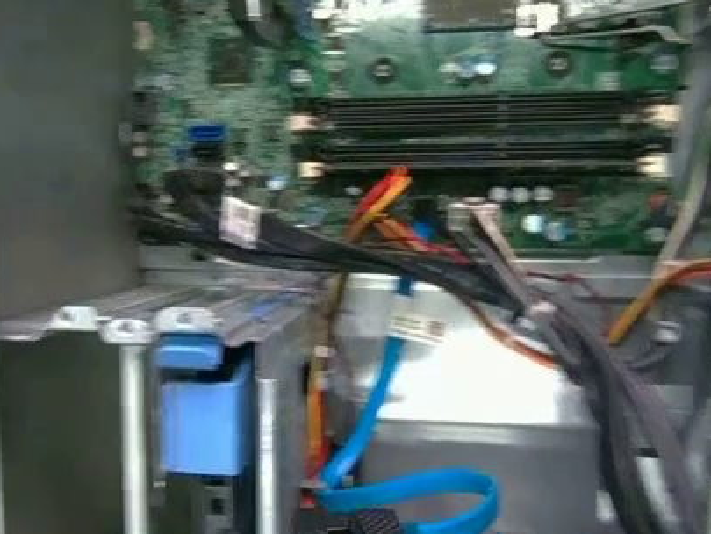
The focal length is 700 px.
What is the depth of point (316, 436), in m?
0.281
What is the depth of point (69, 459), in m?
0.281
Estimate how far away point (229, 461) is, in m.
0.196
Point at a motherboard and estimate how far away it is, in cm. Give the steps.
Position in the image: (459, 14)
Edge pixels: (136, 49), (683, 49)
Size in the image = 683 - 136 = 547 px
Real size: about 24.5 cm
Distance = focal length * real size / size in the image = 700 * 24.5 / 547 = 31.4 cm
